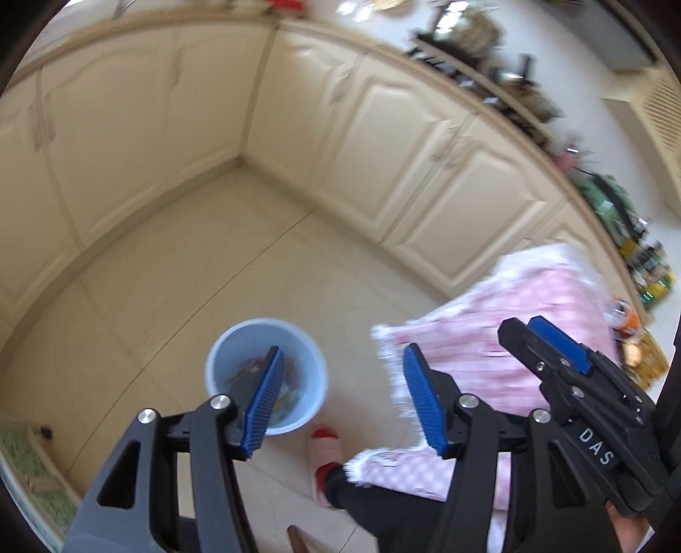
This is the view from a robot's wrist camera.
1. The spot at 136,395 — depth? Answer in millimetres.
Around 519 mm.
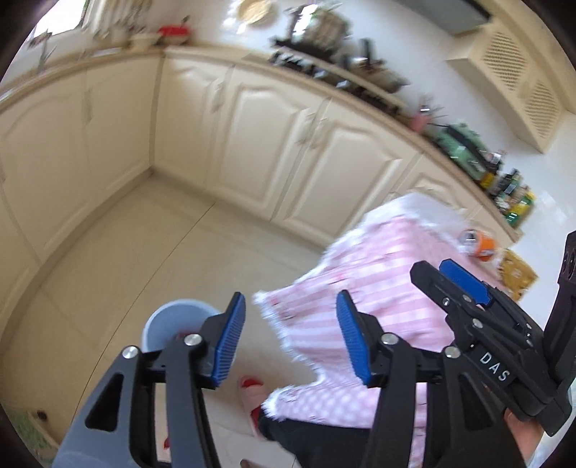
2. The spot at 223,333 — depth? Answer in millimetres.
Around 81 mm.
